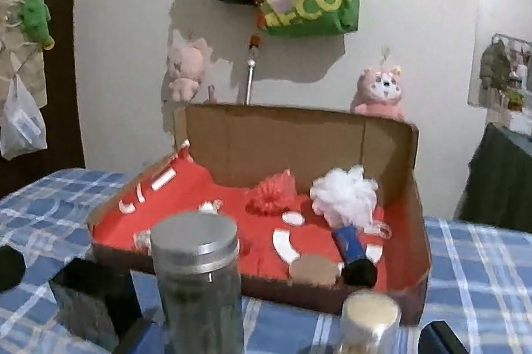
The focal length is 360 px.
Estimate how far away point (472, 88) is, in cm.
115.3
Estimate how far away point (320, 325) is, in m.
0.322
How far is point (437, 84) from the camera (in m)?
1.181
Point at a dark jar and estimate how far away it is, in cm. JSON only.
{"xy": [196, 247], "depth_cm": 20.3}
